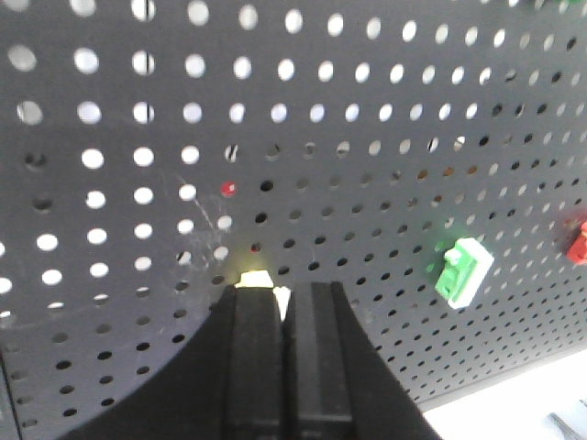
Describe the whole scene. A dark panel full of round holes fills most of the view, with small coloured and white pieces on it, including a green one and a red one to the right. The dark fingers of a gripper reach up from the bottom and partly cover a yellow and white piece. A pale surface shows at the lower right.
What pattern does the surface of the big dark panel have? It has a regular grid of round holes.
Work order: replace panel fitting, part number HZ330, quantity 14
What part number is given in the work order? The part number is HZ330.
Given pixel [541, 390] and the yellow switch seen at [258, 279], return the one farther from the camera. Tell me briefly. Pixel [541, 390], I'd say.
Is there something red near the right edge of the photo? Yes, there is.
